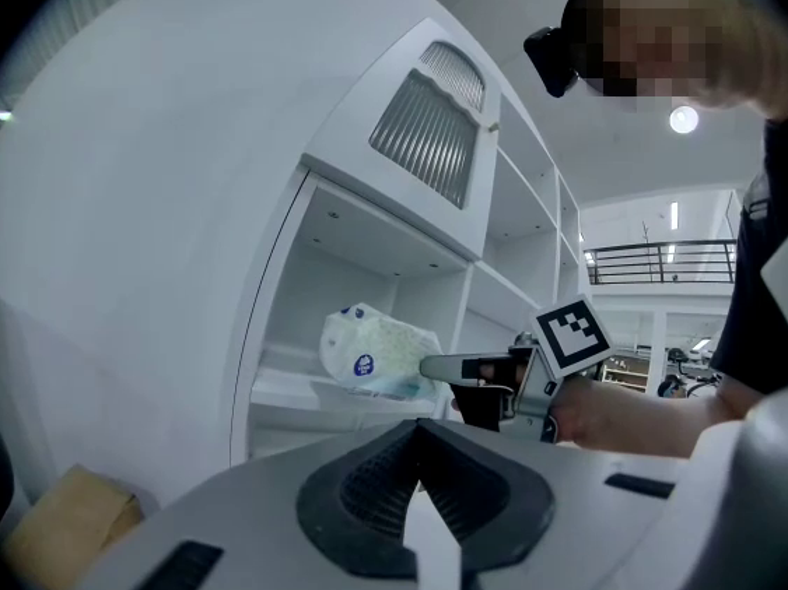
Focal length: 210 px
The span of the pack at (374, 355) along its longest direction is 12.4 cm.
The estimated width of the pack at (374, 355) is 8.7 cm.
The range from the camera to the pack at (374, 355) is 21.3 cm.
